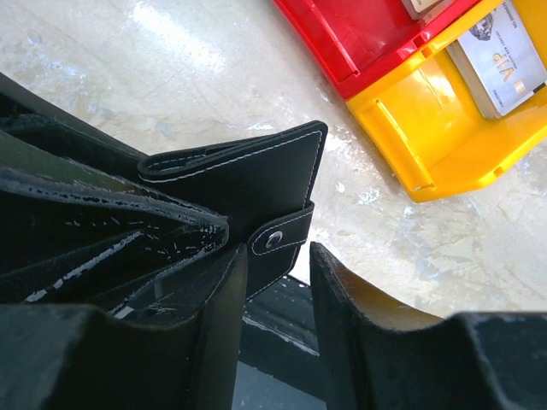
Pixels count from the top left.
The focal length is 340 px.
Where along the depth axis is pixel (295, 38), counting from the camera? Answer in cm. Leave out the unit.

31.3

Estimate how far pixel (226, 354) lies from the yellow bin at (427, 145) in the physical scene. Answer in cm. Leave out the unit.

31.4

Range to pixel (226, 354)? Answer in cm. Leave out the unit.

9.0

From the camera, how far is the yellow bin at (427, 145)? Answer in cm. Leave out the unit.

33.7

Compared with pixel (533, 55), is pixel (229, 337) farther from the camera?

No

